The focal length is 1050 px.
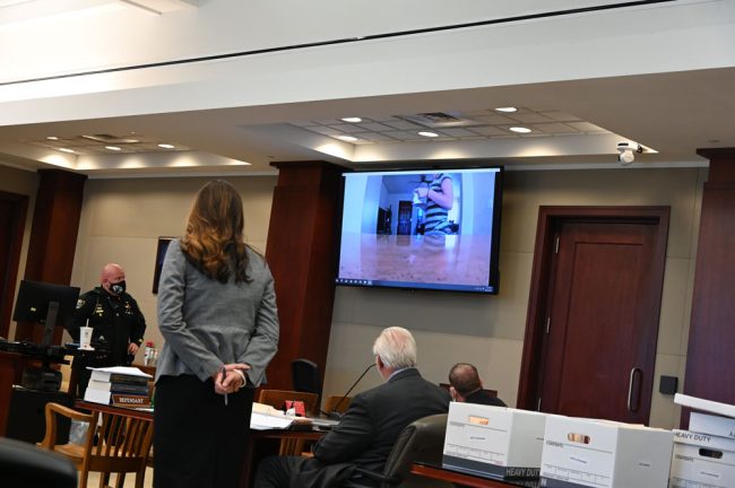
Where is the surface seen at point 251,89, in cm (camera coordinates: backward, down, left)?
(-765, -113, 85)

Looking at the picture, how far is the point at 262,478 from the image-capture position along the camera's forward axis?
4637 millimetres

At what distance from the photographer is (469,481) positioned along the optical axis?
367 centimetres

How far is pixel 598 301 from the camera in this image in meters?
8.57

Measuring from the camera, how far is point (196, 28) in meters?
8.27

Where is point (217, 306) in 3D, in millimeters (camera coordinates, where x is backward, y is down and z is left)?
(-3766, 226, 540)

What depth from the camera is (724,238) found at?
7.24 meters

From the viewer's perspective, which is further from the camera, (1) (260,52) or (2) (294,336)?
(2) (294,336)

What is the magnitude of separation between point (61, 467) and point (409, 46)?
5.87 m

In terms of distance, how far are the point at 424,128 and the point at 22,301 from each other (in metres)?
3.67

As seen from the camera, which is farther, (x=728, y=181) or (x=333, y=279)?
(x=333, y=279)

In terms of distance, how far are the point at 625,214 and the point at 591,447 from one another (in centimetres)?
521

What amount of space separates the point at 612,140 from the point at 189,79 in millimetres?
3333

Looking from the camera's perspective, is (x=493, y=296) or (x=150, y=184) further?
(x=150, y=184)

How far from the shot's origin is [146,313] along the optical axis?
1210 cm

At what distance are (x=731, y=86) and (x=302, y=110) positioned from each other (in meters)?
3.07

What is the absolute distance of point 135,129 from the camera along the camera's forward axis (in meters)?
9.14

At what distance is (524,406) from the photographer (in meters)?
8.69

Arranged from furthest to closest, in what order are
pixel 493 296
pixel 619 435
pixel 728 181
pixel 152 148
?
1. pixel 152 148
2. pixel 493 296
3. pixel 728 181
4. pixel 619 435

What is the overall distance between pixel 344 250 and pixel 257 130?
1638 millimetres

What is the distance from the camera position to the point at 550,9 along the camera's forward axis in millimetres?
6121

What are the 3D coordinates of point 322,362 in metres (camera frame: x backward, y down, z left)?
(-10.12, 1.14, 0.43)

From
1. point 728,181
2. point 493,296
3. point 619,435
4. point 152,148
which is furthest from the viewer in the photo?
point 152,148
